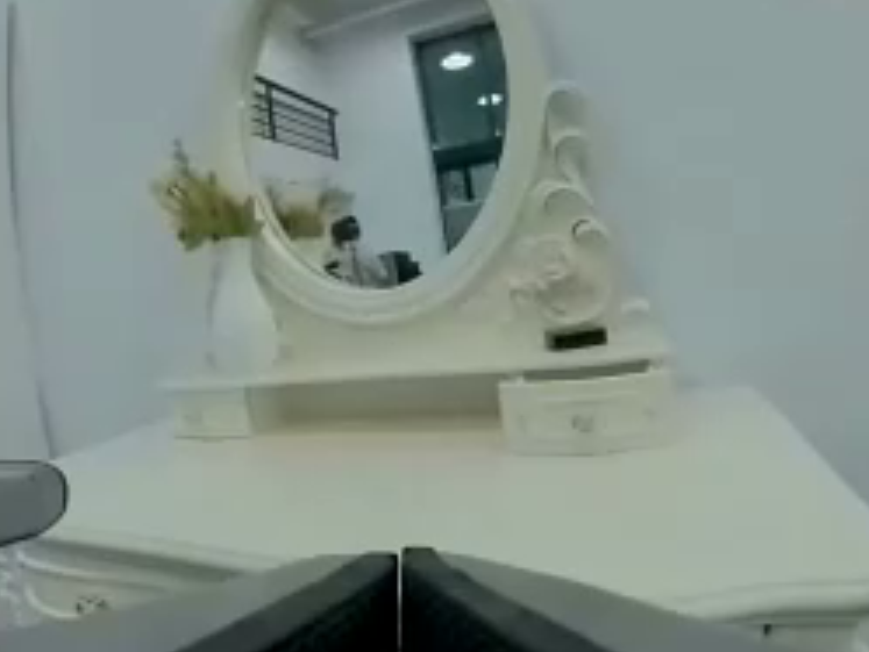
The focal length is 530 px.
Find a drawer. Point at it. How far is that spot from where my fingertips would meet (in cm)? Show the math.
Where the fingertips would meet: at (369, 537), depth ≈ 10.7 cm
Drawer: at (581, 413), depth ≈ 49.3 cm
Forward = object depth - fingertip depth = 49.3 - 10.7 = 38.6 cm
Right of the fingertips ≈ 18.2 cm
Down from the fingertips ≈ 6.7 cm
Total distance = √(forward² + right² + down²) = √(38.6² + 18.2² + 6.7²) = 43.2 cm
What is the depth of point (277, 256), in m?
0.812
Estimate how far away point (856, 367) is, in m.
0.576
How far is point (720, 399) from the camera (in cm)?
58.2
